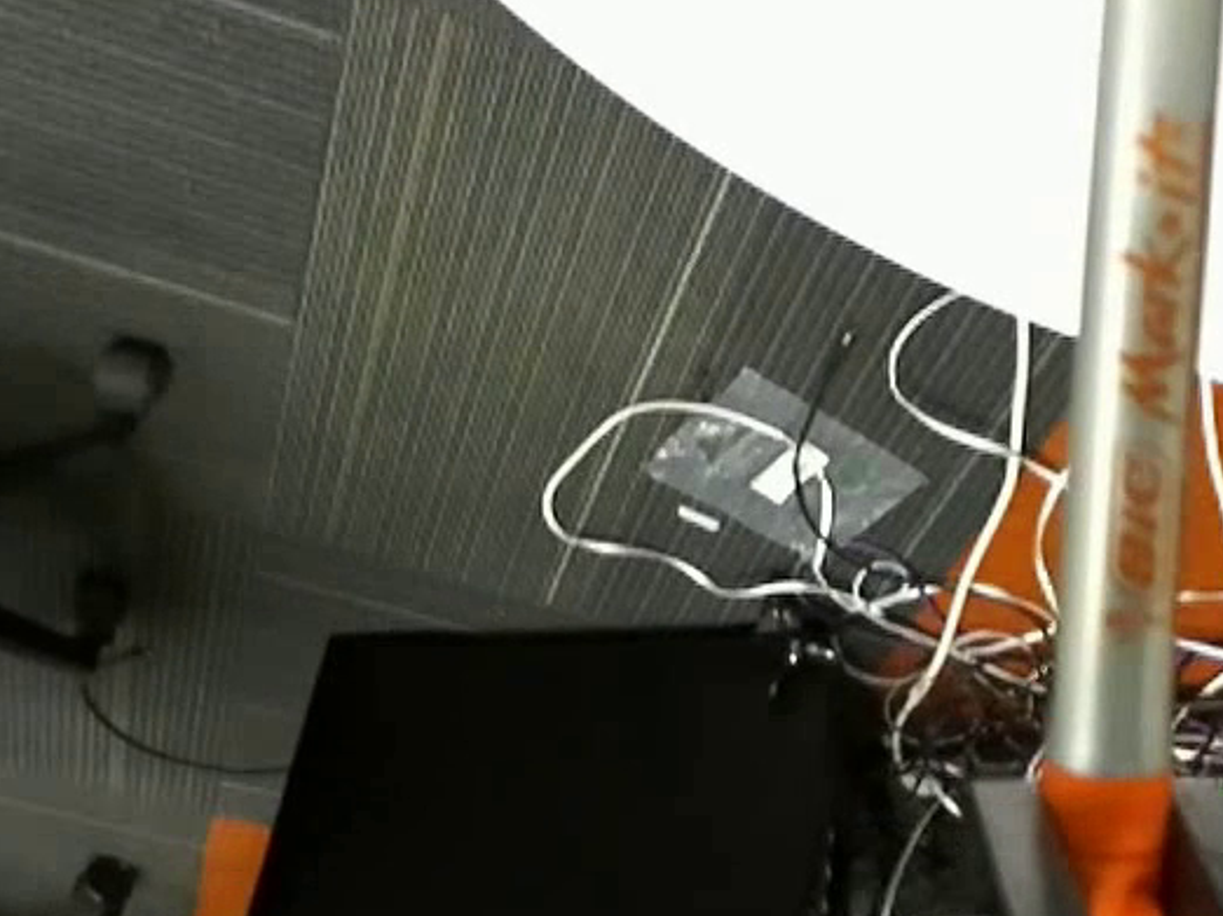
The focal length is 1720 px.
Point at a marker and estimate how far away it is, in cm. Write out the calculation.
Position in the image: (1144, 376)
Edge pixels: (1067, 471), (1184, 477)
Apparent size = √((1184 - 1067)² + (477 - 471)²) = 117 px
True size ≈ 1.0 cm
Distance from the camera = focal length × true size / apparent size = 1720 × 1.0 / 117 = 14.7 cm
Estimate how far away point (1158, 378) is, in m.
0.151
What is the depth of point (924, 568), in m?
1.679
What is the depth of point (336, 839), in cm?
168.3
